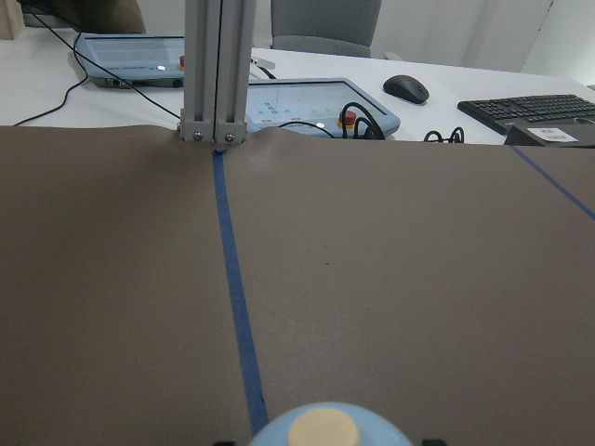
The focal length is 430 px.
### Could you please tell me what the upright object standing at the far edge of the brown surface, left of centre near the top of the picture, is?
A metal post

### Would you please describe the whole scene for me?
A brown work surface marked with blue lines fills most of the view, with a light blue, rounded part of some object poking in at the bottom edge. Behind it is a white desk holding electronic equipment, cables and computer accessories, with a grey chair beyond.

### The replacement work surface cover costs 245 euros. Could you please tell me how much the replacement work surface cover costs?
The replacement work surface cover costs 245 euros.

### Straight-line distance, the cream button at (x=322, y=433) to the control tablet at (x=320, y=105)?
Roughly 0.685m.

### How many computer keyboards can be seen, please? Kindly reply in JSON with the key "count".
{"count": 1}

### Farther one, the aluminium post at (x=218, y=69) or the control tablet at (x=320, y=105)?
That's the control tablet.

### quick check: the mouse at (x=405, y=87) or the cream button at (x=322, y=433) closer to cam?
The cream button, by the look of it.

### What distance is the keyboard at (x=544, y=111) from the camera at?
0.978m from the camera.

